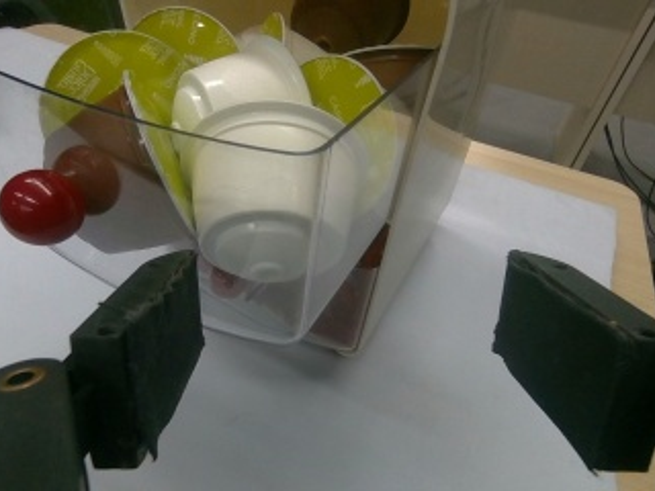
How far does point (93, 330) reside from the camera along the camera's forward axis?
63 mm

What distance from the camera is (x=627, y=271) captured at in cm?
34.7

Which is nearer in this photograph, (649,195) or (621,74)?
(621,74)

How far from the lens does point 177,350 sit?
7.9cm

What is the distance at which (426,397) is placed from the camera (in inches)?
8.95

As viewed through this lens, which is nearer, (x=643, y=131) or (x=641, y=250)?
(x=641, y=250)

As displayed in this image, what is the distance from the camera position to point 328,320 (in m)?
0.21

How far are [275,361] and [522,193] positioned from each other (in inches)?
10.31

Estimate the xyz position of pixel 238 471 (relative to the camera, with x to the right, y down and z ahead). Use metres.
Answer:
(-0.039, 0.098, 0.190)

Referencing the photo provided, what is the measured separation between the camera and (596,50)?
1285 millimetres

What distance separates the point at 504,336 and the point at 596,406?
0.03m

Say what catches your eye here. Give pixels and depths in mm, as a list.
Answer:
- white capsule (269, 195): 84 mm
- green-lidded capsule (97, 72): 125 mm

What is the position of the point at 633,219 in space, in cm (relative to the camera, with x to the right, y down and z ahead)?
(26.9, -2.3, 40.1)

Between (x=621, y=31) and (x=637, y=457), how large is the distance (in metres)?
1.51

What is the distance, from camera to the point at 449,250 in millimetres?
313

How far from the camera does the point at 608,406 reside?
2.74 inches

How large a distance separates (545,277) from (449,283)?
208 millimetres

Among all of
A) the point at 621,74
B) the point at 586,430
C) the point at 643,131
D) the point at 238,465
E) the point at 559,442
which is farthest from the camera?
the point at 643,131
